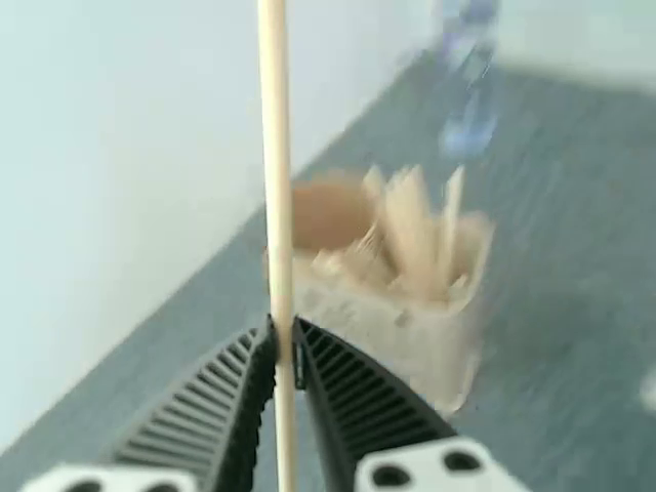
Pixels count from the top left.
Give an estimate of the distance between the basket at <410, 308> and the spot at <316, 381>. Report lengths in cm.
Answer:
around 22.0 centimetres
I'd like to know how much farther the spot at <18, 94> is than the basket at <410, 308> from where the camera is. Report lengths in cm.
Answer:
around 4.7 centimetres
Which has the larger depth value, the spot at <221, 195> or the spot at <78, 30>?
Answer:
the spot at <221, 195>
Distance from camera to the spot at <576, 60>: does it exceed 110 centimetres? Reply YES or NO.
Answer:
NO
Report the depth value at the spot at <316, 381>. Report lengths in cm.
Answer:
around 9.9 centimetres
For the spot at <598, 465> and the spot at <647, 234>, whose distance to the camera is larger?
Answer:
the spot at <647, 234>
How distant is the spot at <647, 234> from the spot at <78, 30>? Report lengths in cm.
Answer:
around 53.2 centimetres
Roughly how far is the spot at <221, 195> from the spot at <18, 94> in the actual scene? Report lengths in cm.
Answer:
around 22.5 centimetres
